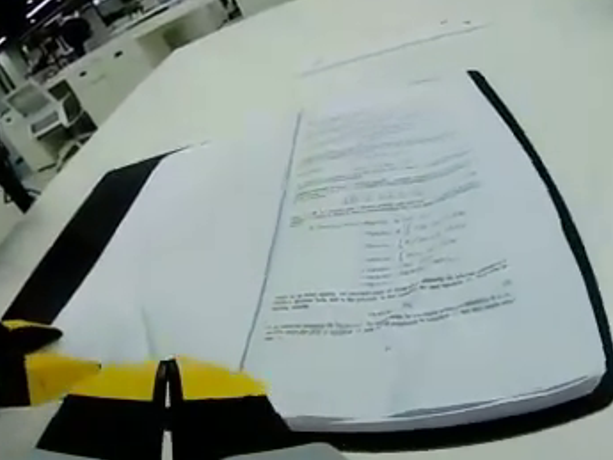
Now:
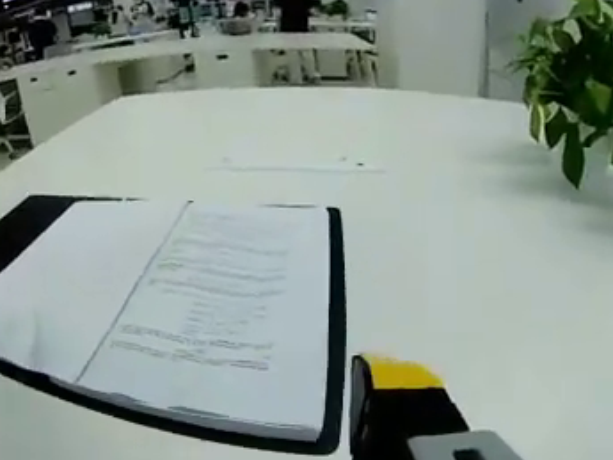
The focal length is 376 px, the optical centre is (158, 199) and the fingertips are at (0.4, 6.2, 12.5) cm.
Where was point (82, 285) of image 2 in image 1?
[199, 255]
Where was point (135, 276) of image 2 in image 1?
[270, 222]
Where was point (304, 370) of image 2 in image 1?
[561, 286]
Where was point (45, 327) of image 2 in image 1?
[161, 330]
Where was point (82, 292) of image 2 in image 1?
[202, 265]
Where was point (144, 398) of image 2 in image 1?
[352, 413]
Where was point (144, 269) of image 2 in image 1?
[278, 209]
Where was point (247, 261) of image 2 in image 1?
[410, 157]
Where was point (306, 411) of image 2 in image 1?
[591, 352]
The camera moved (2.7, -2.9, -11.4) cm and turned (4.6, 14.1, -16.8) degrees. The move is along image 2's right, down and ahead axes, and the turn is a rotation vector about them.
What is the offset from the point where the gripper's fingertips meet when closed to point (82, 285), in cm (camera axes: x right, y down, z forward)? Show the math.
Same point in image 1: (199, 255)
Lens distortion: small
Without the rotation = (199, 255) rotated by (-4.6, -14.1, 16.8) degrees = (84, 283)
Disparity in x = 84 - 82 = 2 px, too small to triangulate
Depth ≈ 37.9 cm
Right of the camera ≈ -7.9 cm
Down from the camera ≈ 9.0 cm
From the fingertips = (right, down, depth) - fingertips = (-7.9, 9.0, 37.9) - (0.4, 6.2, 12.5) = (-8.3, 2.8, 25.4) cm
Between the fingers? no
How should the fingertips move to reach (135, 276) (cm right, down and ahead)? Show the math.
Same point in image 1: (270, 222)
Lens distortion: too large to triangulate
Depth ≈ 37.6 cm
Right of the camera ≈ -2.3 cm
Down from the camera ≈ 7.9 cm
From the fingertips = (right, down, depth) - fingertips = (-2.3, 7.9, 37.6) - (0.4, 6.2, 12.5) = (-2.7, 1.7, 25.1) cm
Between the fingers? no
